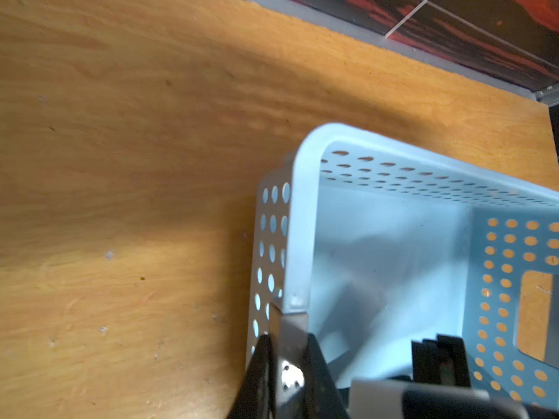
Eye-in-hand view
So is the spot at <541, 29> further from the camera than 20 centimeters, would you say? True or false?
true

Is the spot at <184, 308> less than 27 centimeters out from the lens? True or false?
true

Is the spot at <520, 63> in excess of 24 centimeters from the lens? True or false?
true

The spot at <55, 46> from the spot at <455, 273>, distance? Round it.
41 centimeters

